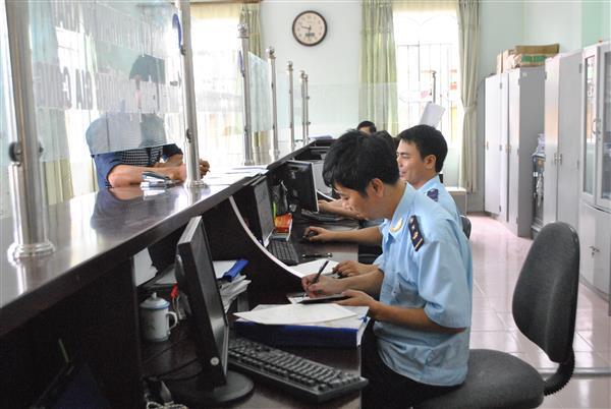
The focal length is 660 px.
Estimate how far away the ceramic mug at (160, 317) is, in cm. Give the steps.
Edge pixels: (155, 292), (155, 342)
True span ≈ 11.7 cm
Apparent span = 342 - 292 = 50 px
Distance from the camera = focal length * true span / apparent span = 660 * 11.7 / 50 = 154.4 cm
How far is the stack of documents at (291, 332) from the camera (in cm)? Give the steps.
Edge pixels: (233, 323), (365, 327)
True span ≈ 31.6 cm
Apparent span = sqrt((365 - 233)^2 + (327 - 323)^2) = 132 px
Distance from the camera = focal length * true span / apparent span = 660 * 31.6 / 132 = 158.0 cm
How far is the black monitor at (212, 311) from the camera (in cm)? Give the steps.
Edge pixels: (186, 226), (240, 400)
True span ≈ 35.1 cm
Apparent span = sqrt((240 - 186)^2 + (400 - 226)^2) = 182 px
Distance from the camera = focal length * true span / apparent span = 660 * 35.1 / 182 = 127.3 cm
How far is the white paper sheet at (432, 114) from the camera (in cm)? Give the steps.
Edge pixels: (434, 102), (425, 125)
True span ≈ 26.2 cm
Apparent span = sqrt((434 - 425)^2 + (125 - 102)^2) = 25 px
Distance from the camera = focal length * true span / apparent span = 660 * 26.2 / 25 = 691.7 cm
